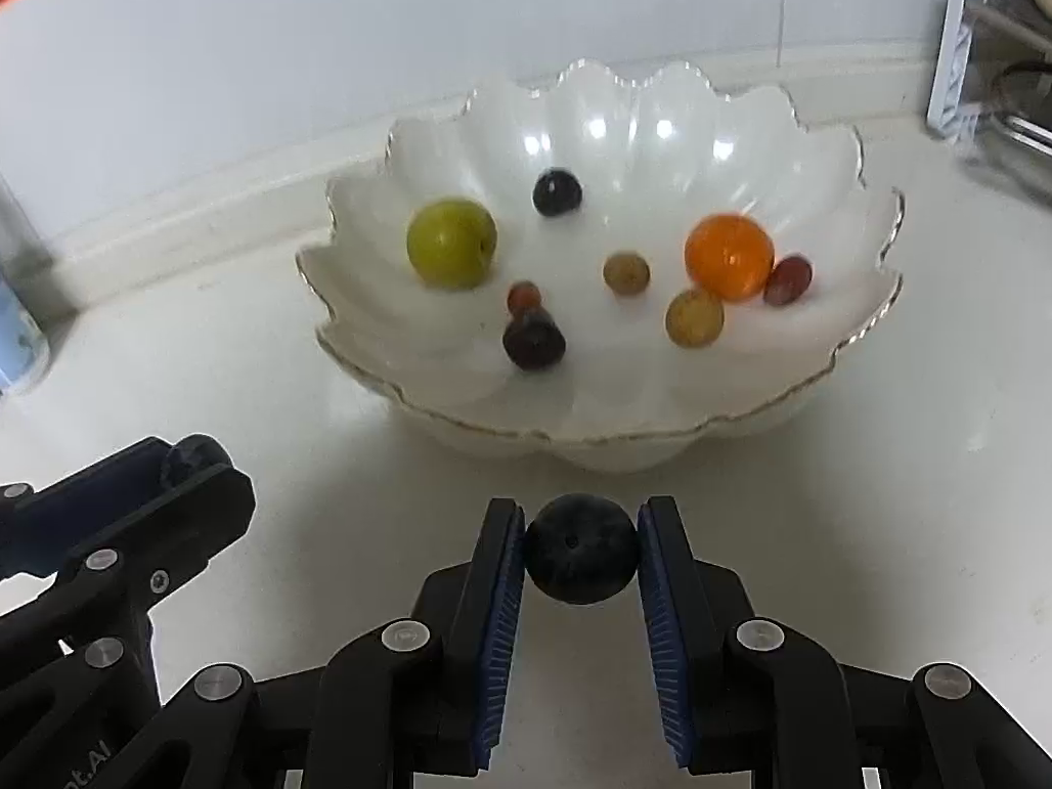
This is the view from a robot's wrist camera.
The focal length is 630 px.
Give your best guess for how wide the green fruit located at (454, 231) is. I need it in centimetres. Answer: 4.7cm
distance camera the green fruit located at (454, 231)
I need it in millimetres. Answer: 311mm
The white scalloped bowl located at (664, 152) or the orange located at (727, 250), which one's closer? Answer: the orange
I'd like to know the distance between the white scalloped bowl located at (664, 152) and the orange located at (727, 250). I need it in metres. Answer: 0.112m
